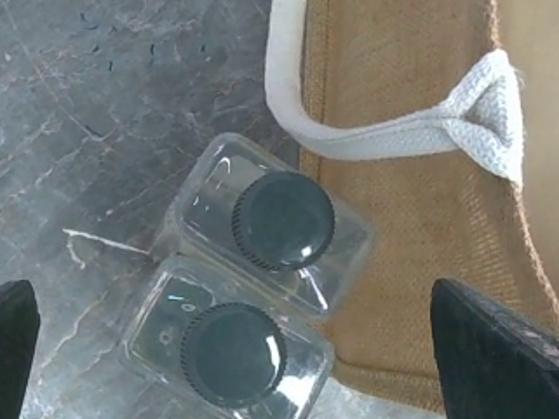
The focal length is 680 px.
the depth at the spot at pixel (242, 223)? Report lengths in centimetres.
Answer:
Roughly 23.4 cm.
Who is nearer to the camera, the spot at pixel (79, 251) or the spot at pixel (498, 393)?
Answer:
The spot at pixel (498, 393).
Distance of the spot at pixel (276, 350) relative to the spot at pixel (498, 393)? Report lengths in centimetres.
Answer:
Roughly 12.4 cm.
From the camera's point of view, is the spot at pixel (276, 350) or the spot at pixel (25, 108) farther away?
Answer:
The spot at pixel (25, 108).
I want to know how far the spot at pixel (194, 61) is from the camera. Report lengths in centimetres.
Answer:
Roughly 42.2 cm.
